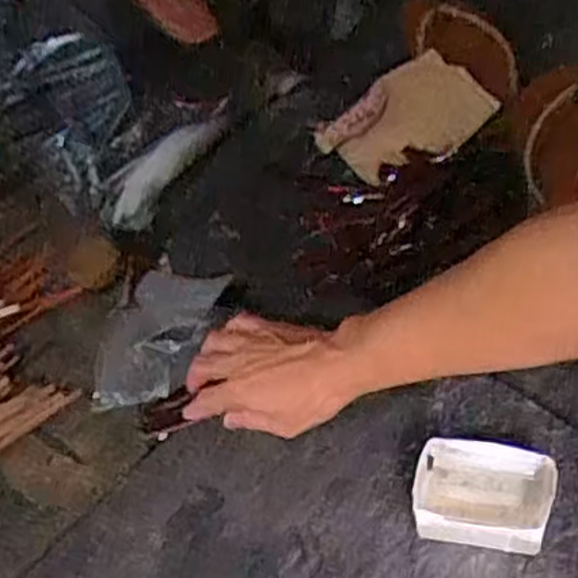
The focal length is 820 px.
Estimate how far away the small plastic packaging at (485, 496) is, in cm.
63.0
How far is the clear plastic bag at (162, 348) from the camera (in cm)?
79.6
